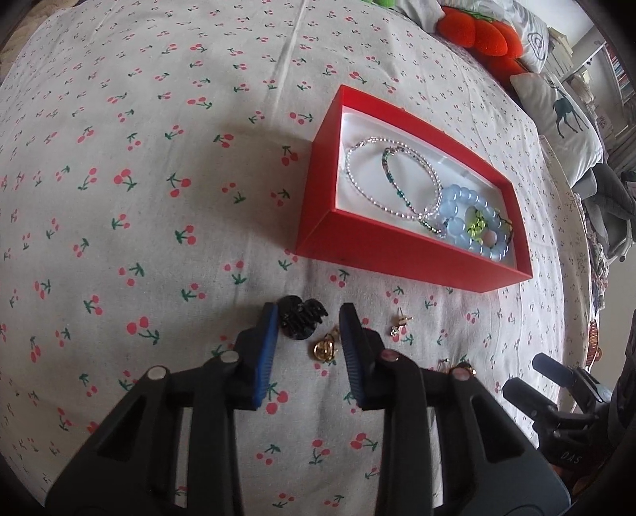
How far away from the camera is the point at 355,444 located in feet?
0.367

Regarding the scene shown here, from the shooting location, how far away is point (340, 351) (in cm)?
13.3

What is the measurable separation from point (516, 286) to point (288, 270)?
263 mm

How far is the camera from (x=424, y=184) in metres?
0.141

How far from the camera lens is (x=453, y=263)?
122 mm

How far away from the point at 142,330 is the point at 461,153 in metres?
0.237

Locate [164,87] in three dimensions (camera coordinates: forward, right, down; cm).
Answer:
(13.5, -11.2, -12.8)

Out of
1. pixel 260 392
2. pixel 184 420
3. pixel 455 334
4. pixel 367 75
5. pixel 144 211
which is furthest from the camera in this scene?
pixel 367 75

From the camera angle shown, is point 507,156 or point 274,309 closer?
point 274,309

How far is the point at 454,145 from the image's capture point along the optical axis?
0.145m

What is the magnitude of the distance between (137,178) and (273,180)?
84 millimetres

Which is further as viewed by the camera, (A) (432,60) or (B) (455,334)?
(A) (432,60)

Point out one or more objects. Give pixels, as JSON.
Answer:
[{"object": "white pillow", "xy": [564, 118]}, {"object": "orange plush", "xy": [482, 38]}]

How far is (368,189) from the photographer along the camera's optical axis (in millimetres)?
123

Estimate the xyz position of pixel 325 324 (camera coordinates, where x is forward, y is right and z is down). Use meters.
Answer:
(0.135, 0.010, 0.042)

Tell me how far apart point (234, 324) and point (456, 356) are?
0.167 metres

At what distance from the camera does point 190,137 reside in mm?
131

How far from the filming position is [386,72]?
225 mm
